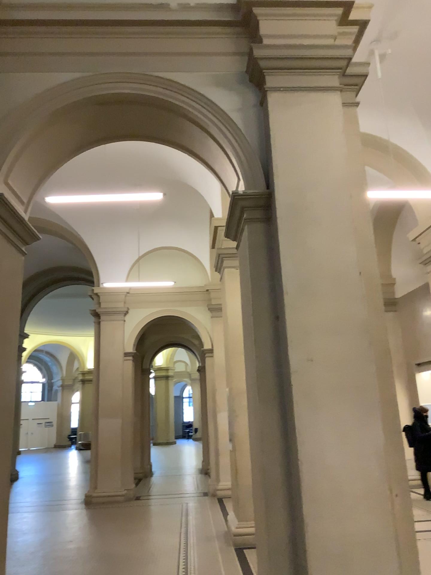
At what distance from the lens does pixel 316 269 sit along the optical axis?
3.08 m

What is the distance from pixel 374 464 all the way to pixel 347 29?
314 centimetres

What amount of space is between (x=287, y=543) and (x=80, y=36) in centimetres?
380

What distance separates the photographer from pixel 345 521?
2.69m

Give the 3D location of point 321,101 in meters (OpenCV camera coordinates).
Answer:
(0.76, -1.29, 3.42)

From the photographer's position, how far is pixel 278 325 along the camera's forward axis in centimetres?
303

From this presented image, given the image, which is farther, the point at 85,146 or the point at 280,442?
the point at 85,146

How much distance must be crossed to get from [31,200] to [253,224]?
1919mm

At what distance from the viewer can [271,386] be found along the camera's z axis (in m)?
3.05

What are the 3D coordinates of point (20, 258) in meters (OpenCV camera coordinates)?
(-1.53, -0.18, 3.76)

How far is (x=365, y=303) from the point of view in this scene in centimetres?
306

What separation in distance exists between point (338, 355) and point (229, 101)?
2044 millimetres

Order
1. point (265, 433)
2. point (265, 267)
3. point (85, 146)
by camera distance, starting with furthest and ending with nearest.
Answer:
1. point (85, 146)
2. point (265, 267)
3. point (265, 433)

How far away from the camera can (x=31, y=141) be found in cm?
354

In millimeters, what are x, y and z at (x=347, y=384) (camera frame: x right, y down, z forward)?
(807, 621, 2889)

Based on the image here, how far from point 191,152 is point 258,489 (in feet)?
8.73

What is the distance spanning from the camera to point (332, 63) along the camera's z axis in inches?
136

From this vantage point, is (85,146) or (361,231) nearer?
(361,231)

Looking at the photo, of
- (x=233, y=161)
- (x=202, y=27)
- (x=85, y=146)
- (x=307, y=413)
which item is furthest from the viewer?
(x=85, y=146)

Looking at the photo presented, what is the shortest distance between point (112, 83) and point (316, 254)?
2.00 metres

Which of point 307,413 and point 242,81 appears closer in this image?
point 307,413

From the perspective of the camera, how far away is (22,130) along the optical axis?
11.3 ft

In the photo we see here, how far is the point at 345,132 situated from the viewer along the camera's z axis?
339 cm
